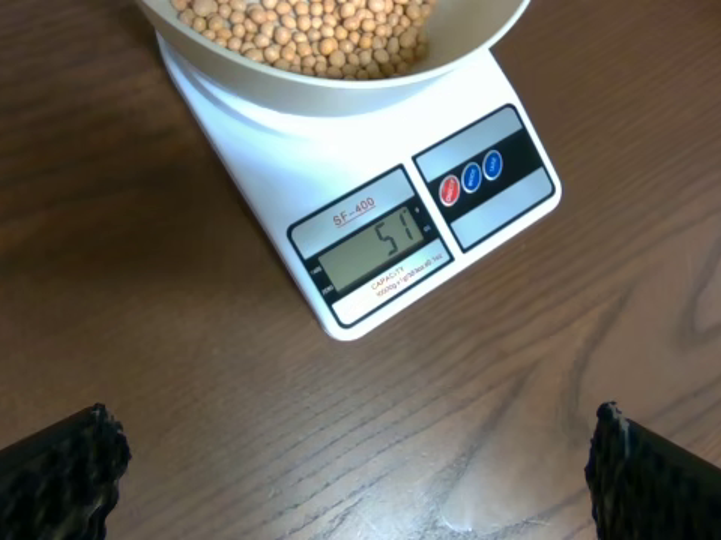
Q: When you look at this photo, can you tell me which of the two, point column 616, row 378 or the scale at column 373, row 248, is positioned farther away from the camera that took it?
A: It's point column 616, row 378.
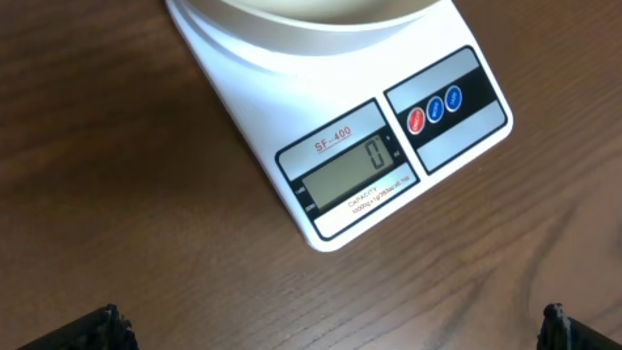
Q: When you look at this photo, can you tell me which of the two, point column 498, row 5 or the display at column 352, row 176, is positioned farther away from the camera that took it?
A: It's point column 498, row 5.
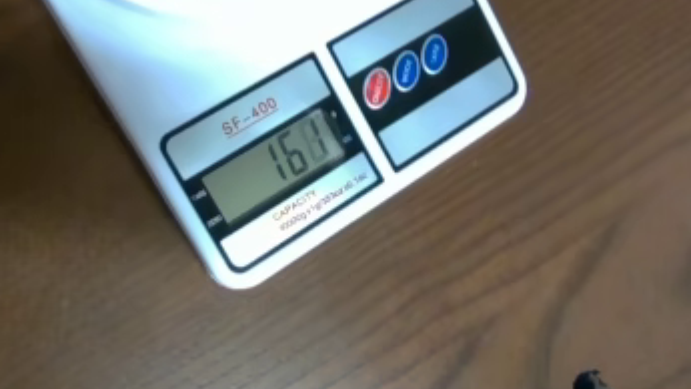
Q: When you look at this photo, can you tell me which of the two, point column 635, row 307 or point column 347, row 333, is positioned farther away from the camera that took it?
A: It's point column 635, row 307.
